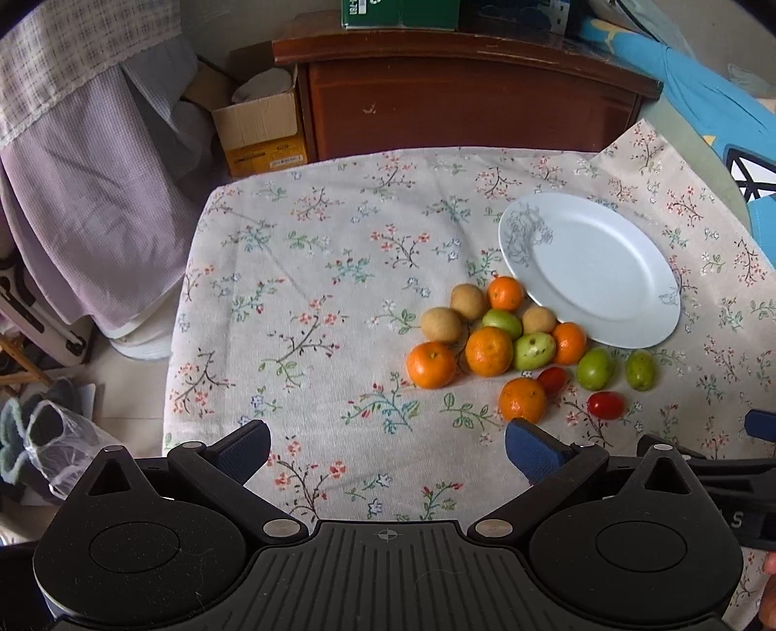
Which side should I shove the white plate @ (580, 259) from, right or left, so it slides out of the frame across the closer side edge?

Left

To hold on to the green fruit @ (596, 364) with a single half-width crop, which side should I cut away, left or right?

Left

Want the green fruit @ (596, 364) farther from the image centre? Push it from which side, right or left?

Left

